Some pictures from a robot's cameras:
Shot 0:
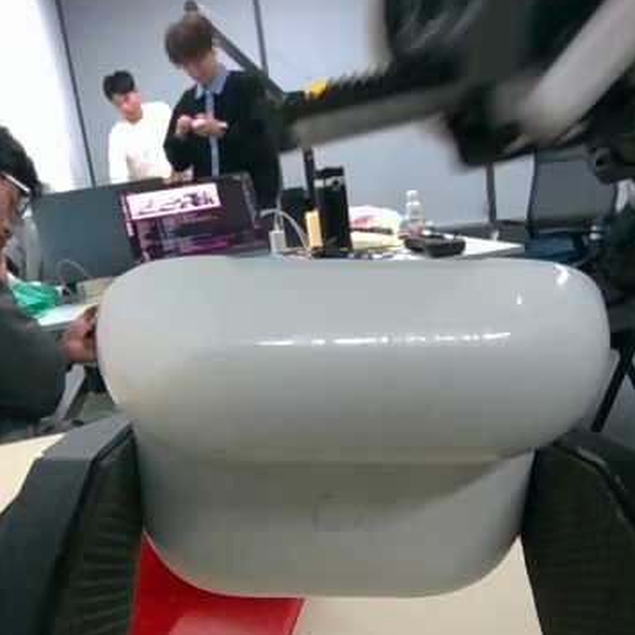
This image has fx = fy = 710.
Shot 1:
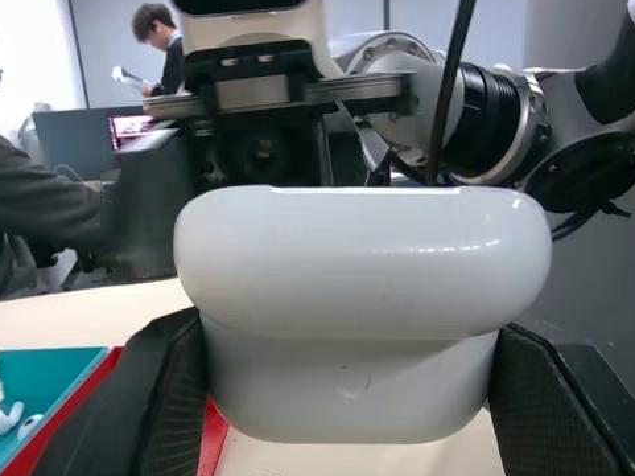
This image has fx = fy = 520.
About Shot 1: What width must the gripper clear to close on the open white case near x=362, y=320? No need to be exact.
The span of the open white case near x=362, y=320 from edge to edge is 0.05 meters.

